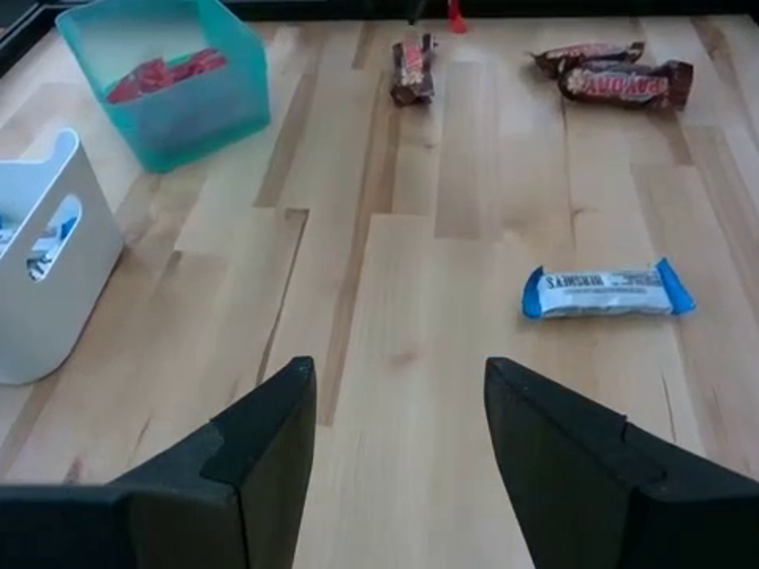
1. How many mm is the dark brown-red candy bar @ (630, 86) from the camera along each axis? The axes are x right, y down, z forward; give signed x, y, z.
(210, -155, 388)
